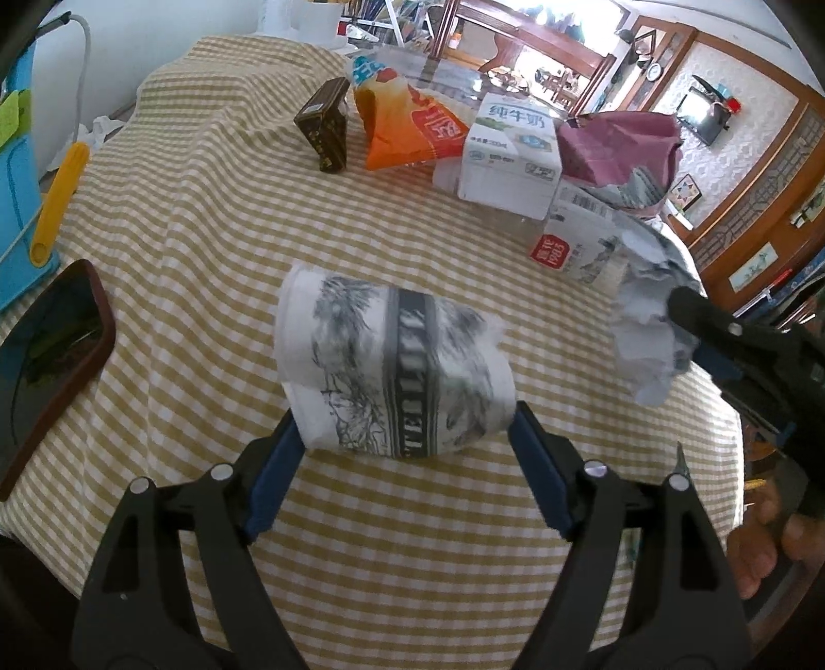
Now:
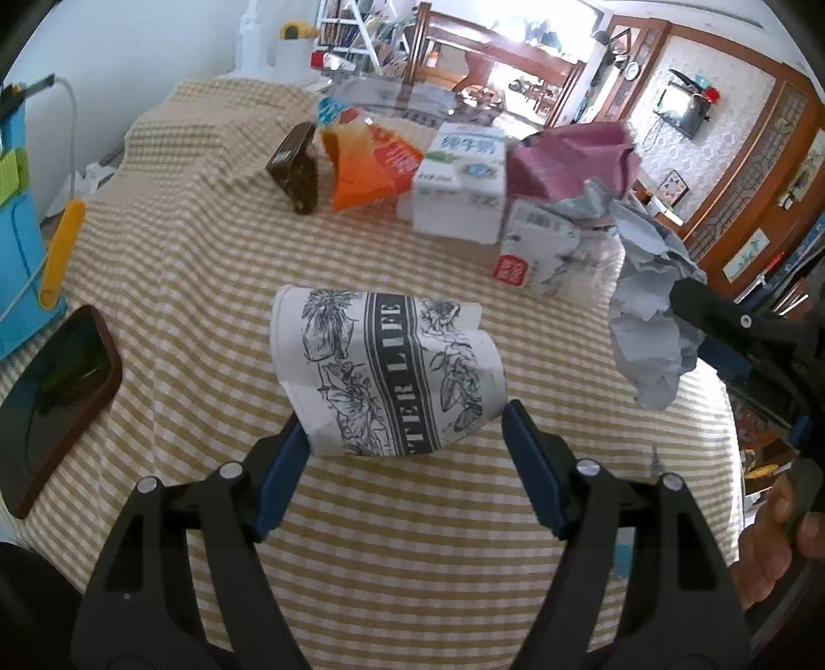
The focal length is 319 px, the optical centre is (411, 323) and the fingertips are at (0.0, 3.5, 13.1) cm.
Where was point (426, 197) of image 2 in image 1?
[478, 161]
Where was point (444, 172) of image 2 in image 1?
[498, 138]
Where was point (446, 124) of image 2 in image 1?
[490, 94]
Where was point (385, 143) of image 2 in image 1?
[425, 106]
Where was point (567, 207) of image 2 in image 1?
[612, 193]
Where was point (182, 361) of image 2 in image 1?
[186, 324]
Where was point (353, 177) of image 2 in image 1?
[390, 136]
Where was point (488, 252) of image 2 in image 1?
[529, 229]
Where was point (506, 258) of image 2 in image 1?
[548, 238]
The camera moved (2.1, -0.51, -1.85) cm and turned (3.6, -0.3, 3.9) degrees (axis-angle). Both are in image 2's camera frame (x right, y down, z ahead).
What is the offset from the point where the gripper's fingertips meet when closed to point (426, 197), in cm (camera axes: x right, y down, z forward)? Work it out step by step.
Same point in image 1: (478, 161)
Lens distortion: too large to triangulate
Depth: about 17.2 cm
Right of the camera: about 0.9 cm
Down from the camera: about -7.3 cm
Offset = (right, down, depth) - fingertips = (0.9, -7.3, 17.2) - (0.0, 3.5, 13.1) = (0.9, -10.8, 4.1) cm
Would closing now pinch that exact spot? no
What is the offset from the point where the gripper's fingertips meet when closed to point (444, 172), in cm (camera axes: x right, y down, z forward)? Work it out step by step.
Same point in image 1: (498, 138)
Lens distortion: too large to triangulate
Depth: about 17.0 cm
Right of the camera: about 2.0 cm
Down from the camera: about -8.8 cm
Offset = (right, down, depth) - fingertips = (2.0, -8.8, 17.0) - (0.0, 3.5, 13.1) = (2.0, -12.3, 3.9) cm
Would closing now pinch that exact spot? no
